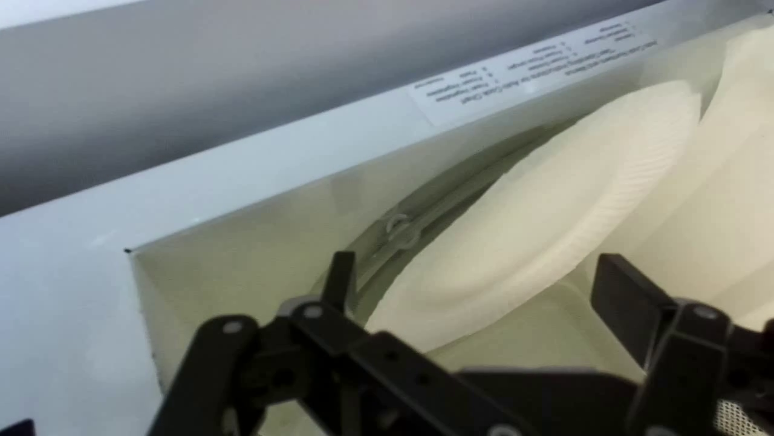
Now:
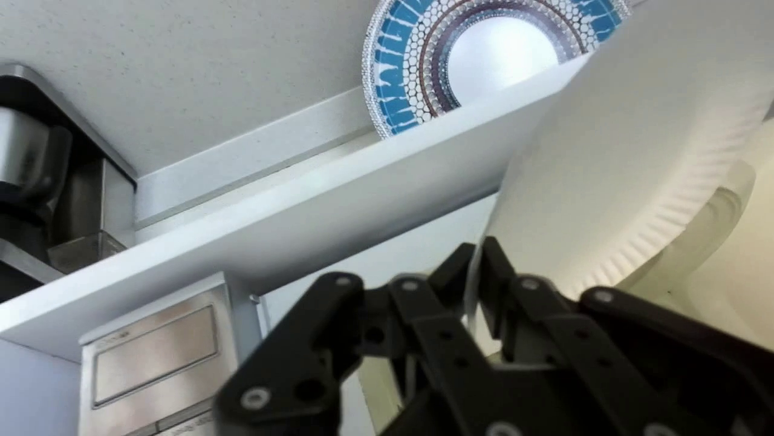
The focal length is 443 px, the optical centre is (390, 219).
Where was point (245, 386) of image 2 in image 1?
on the gripper
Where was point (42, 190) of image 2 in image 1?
out of view
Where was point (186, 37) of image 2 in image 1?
out of view
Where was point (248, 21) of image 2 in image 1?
out of view
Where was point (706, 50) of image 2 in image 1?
out of view
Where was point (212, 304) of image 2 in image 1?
out of view
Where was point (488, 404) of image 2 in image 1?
on the gripper
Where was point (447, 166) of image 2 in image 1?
[342, 22]
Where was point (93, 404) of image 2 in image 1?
out of view
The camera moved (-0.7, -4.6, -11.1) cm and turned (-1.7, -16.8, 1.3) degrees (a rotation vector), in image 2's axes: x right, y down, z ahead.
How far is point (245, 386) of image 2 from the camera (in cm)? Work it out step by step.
Match in image 1: it moves with the camera, so can't triangulate
Estimated depth: about 8.8 cm
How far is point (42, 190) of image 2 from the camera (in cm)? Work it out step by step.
Match in image 1: out of view, so can't triangulate
Estimated depth: about 54.7 cm
